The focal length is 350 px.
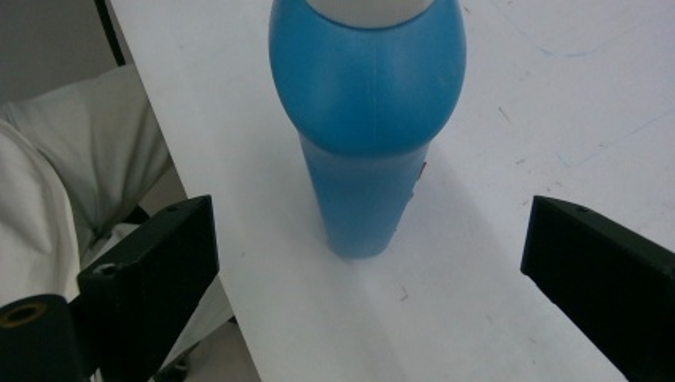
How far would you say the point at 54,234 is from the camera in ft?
1.106

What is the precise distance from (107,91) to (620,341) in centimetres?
53.1

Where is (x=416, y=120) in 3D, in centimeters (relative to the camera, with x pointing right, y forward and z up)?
(1.9, 8.4, 1.7)

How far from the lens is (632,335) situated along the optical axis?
2.65 inches

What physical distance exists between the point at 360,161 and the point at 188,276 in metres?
0.051

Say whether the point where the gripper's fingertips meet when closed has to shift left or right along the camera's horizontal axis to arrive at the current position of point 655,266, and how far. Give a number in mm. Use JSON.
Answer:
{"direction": "right", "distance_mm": 49}

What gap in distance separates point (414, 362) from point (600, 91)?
0.818 feet

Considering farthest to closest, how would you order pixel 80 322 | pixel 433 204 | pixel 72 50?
pixel 72 50, pixel 433 204, pixel 80 322

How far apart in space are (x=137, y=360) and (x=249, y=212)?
7.16 inches

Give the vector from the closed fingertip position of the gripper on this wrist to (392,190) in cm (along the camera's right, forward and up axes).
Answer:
(1.0, 0.2, 0.7)

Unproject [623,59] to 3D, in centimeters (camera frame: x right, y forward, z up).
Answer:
(23.2, 27.8, 10.6)

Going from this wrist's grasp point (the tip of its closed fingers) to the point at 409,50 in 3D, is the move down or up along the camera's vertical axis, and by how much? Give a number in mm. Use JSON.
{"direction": "up", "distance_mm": 38}

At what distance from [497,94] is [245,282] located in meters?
0.234

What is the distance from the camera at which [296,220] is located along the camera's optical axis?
0.791ft

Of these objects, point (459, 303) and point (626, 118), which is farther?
point (626, 118)

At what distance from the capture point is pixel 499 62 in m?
0.281

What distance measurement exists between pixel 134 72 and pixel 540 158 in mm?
483

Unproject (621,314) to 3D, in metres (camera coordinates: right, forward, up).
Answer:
(0.058, 0.069, -0.025)

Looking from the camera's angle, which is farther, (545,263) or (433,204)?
(433,204)

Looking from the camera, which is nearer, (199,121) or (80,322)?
(80,322)

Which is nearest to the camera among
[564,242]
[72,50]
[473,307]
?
[564,242]

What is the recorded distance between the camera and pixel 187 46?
297mm

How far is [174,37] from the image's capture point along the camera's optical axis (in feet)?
0.987

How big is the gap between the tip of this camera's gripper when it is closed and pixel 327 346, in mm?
136

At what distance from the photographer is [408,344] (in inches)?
8.35

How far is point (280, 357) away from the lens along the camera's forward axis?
0.212 m

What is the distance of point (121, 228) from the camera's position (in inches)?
15.59
